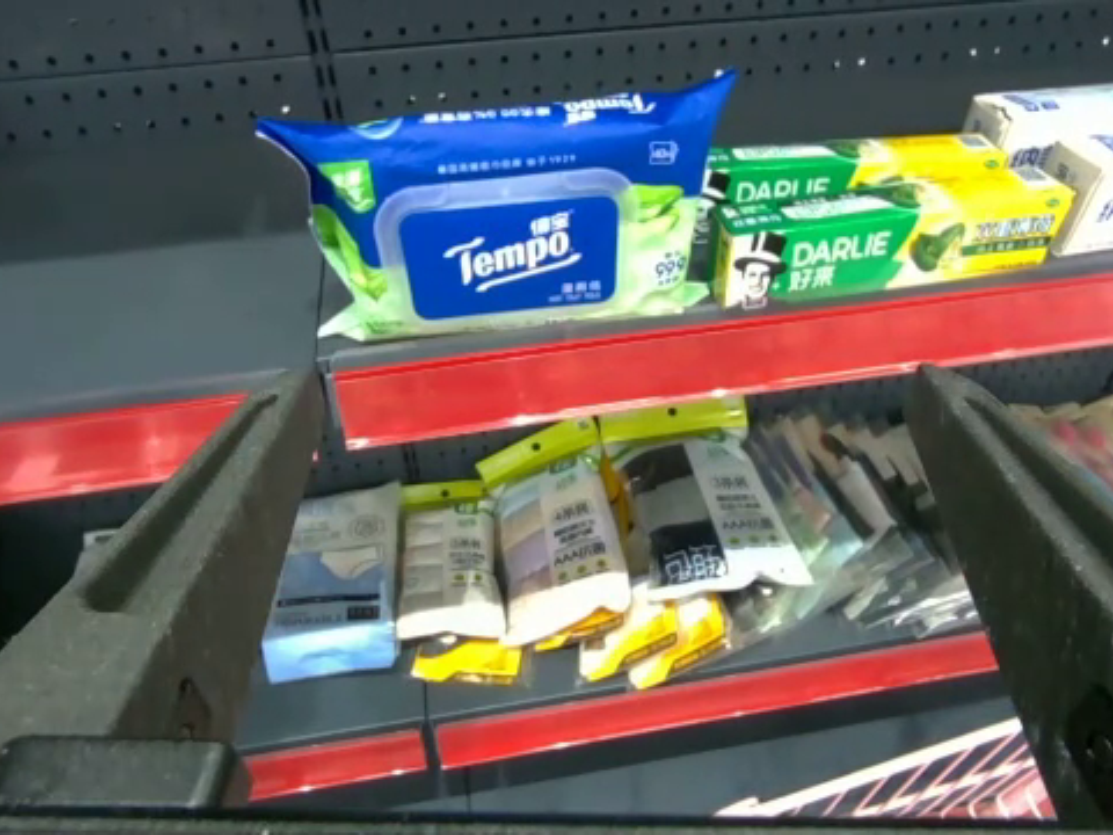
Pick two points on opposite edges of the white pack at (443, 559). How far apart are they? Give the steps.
True size ≈ 8.5 cm
Edges: (402, 561), (492, 558)
Size in the image = sqrt((492 - 402)^2 + (561 - 558)^2) = 90 px
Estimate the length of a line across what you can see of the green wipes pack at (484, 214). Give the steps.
True size ≈ 14.1 cm
Edges: (315, 232), (696, 193)
Size in the image = sqrt((696 - 315)^2 + (232 - 193)^2) = 383 px
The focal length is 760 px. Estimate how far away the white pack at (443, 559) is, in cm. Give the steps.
Depth = focal length * true size / size in the image = 760 * 8.5 / 90 = 71.8 cm
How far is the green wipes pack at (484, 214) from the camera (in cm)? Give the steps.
Depth = focal length * true size / size in the image = 760 * 14.1 / 383 = 28.0 cm
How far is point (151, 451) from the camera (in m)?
0.322
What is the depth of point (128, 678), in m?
0.072
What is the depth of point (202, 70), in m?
0.490
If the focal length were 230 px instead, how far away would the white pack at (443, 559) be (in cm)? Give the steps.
Depth = focal length * true size / size in the image = 230 * 8.5 / 90 = 21.7 cm
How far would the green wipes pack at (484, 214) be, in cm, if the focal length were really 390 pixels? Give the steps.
Depth = focal length * true size / size in the image = 390 * 14.1 / 383 = 14.4 cm
